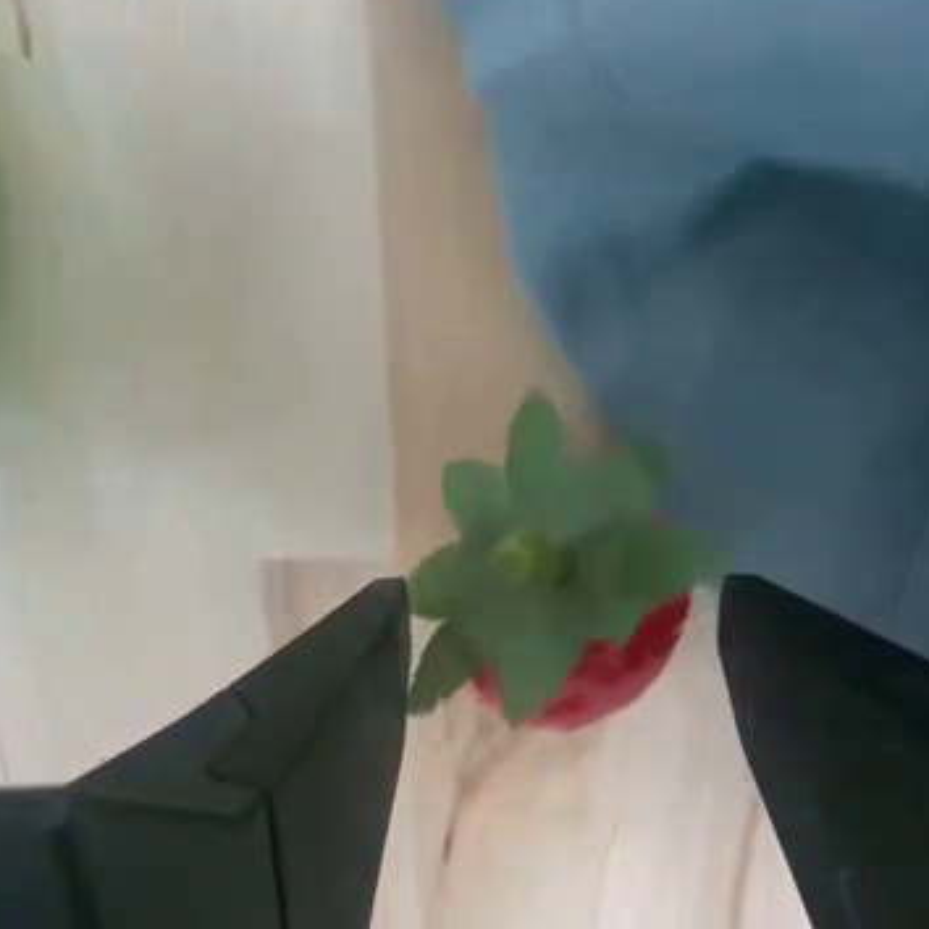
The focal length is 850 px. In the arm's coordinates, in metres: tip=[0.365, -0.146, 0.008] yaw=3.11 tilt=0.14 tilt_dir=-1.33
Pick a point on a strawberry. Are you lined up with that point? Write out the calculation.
Strawberry: at (557, 623)
Going straight down, the gripper lands at: (568, 607)
Offset right in the picture ≈ -0.002 m
Offset up in the picture ≈ -0.002 m
Picture right, in the arm's axes = (cos(yaw), sin(yaw)) = (cos(3.11), sin(3.11)) = (-1.000, 0.032)
Picture up, in the arm's axes = (-sin(yaw), cos(yaw)) = (-0.032, -1.000)
Move = offset right × picture right + offset up × picture up = -0.002 × (-1.000, 0.032) + (-0.002) × (-0.032, -1.000) = (0.002, 0.002) m
Goal = tip + move = (0.365, -0.146) + (0.002, 0.002) = (0.367, -0.144) m
Distance to move = √(0.002² + 0.002²) = 0.003 m
Lined up (within 0.02 m)? 0.003 < 0.02, so yes
